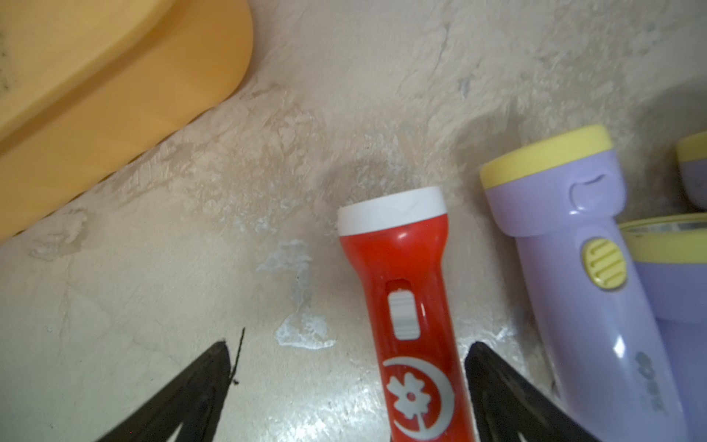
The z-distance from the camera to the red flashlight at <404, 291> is 9.0 centimetres.
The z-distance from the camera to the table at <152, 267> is 15.2 centimetres.
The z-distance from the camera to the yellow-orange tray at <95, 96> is 9.9 centimetres.
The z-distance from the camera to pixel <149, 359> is 14.9 centimetres.
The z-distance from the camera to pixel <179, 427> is 7.2 centimetres.
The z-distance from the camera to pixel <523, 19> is 13.8 centimetres.
